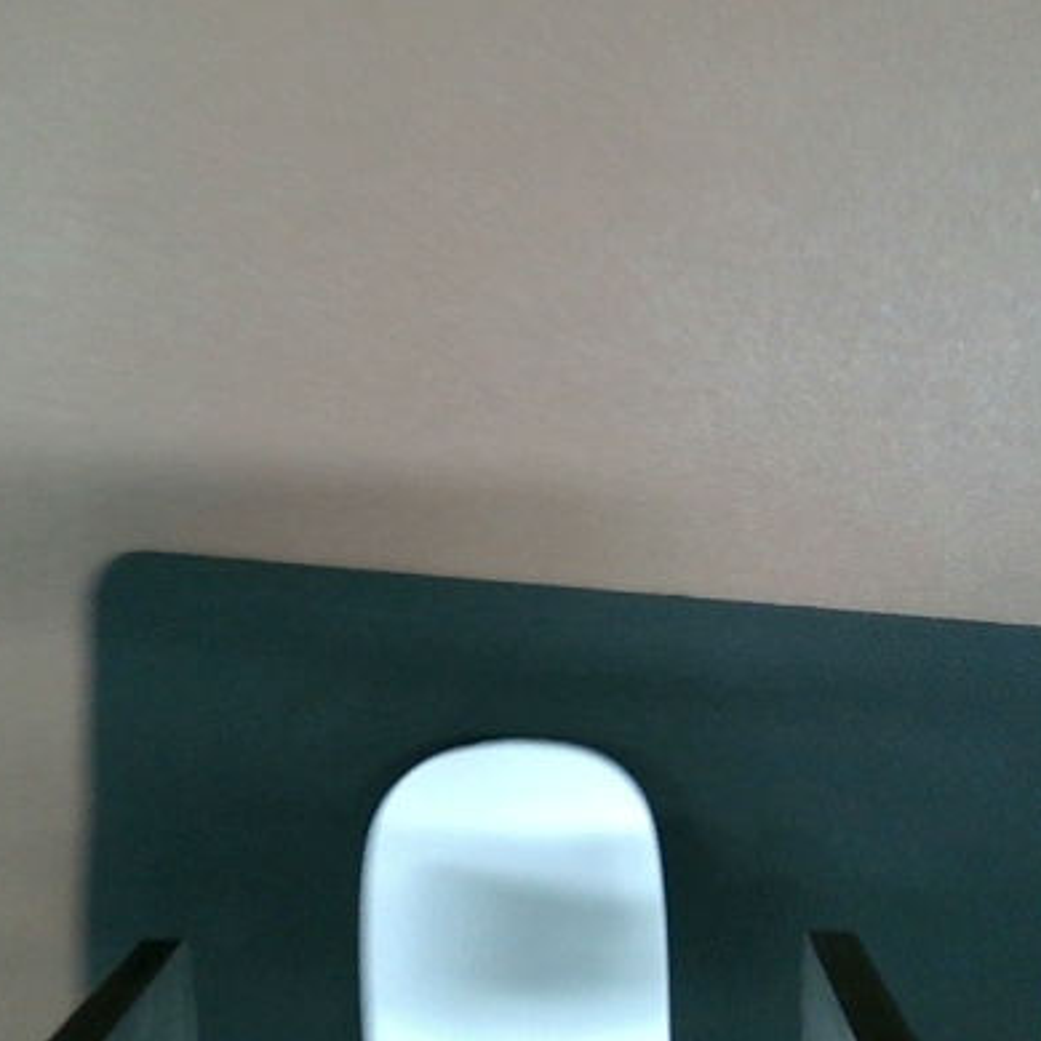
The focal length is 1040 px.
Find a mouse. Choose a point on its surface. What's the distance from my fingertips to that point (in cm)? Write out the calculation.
Where the fingertips would meet: pixel (503, 955), depth ≈ 16.4 cm
Mouse: pixel (511, 887), depth ≈ 20.0 cm
Ahead = object depth - fingertip depth = 20.0 - 16.4 = 3.6 cm
Right of the fingertips ≈ -0.1 cm
Down from the fingertips ≈ 0.0 cm
Total distance = √(ahead² + right² + down²) = √(3.6² + (-0.1)² + 0.0²) = 3.6 cm
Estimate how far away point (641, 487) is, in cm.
20.0
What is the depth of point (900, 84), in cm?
19.0
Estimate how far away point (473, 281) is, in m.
0.20
